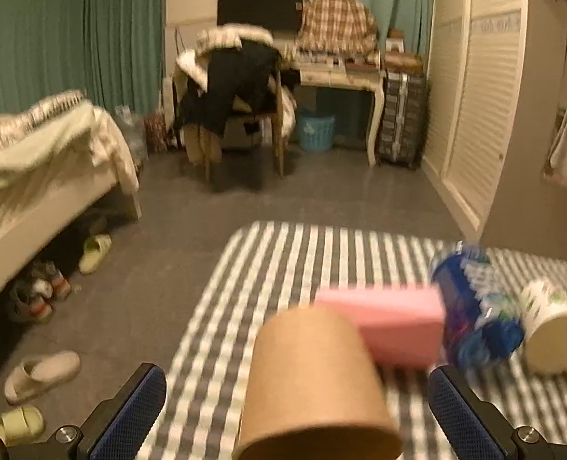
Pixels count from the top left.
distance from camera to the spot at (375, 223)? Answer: 1.51 m
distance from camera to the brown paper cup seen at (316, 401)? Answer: 0.12 m
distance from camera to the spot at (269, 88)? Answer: 1.57 m
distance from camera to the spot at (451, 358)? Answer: 0.22 m
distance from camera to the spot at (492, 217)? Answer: 1.13 m
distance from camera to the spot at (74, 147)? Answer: 0.98 m
